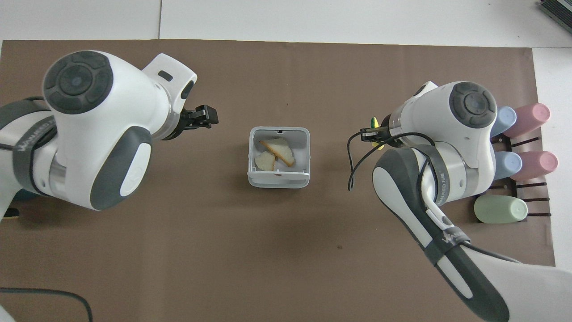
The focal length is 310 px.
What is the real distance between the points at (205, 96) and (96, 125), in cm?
60.3
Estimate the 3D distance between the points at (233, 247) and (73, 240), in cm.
43.5
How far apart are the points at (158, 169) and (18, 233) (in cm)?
41.6
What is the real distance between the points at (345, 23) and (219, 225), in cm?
71.2
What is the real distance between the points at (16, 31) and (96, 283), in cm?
79.7
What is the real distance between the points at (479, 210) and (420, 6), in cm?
63.8
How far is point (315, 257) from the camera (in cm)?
84.6
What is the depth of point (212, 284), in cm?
82.6
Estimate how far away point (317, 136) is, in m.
0.89
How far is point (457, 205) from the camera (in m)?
0.86
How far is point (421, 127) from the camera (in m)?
0.49
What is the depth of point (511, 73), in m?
0.93
